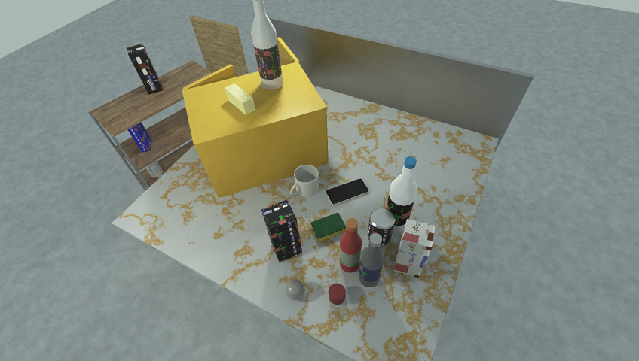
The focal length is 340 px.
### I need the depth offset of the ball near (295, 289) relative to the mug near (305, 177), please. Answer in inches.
-12.1

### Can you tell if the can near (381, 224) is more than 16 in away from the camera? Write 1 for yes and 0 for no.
1

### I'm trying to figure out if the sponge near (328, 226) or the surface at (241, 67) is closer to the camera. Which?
sponge near (328, 226)

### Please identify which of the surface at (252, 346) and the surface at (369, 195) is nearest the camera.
surface at (369, 195)

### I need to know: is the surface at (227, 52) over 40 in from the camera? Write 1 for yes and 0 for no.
1

